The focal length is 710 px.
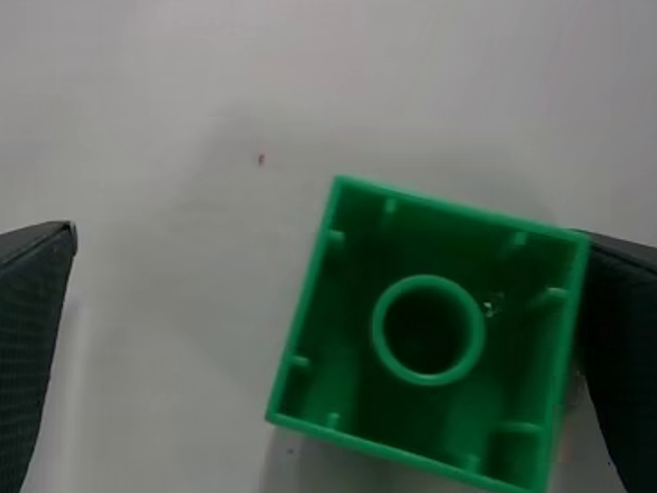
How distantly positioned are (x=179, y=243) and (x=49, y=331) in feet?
0.10

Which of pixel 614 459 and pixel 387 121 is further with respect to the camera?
pixel 387 121

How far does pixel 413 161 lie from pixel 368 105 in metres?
0.01

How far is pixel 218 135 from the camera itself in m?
0.12

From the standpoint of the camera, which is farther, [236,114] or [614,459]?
[236,114]

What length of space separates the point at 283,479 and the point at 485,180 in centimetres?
5.4

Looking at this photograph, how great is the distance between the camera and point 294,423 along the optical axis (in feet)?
0.28

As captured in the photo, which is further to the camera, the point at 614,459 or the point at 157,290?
the point at 157,290

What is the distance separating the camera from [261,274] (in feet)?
0.37

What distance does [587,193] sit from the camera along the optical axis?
11.1 cm

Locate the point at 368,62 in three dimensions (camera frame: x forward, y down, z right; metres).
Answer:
(0.123, -0.032, 0.007)

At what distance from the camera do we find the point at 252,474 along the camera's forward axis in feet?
0.35

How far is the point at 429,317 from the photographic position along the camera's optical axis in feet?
0.33

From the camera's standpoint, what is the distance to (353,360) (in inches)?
4.07

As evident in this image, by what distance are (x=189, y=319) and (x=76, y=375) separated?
0.02 m

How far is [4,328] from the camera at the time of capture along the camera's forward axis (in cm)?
7.3

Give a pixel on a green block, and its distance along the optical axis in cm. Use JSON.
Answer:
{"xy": [431, 337], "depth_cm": 10.3}

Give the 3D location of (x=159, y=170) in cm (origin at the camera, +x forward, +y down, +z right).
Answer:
(12.1, -1.3, -2.9)
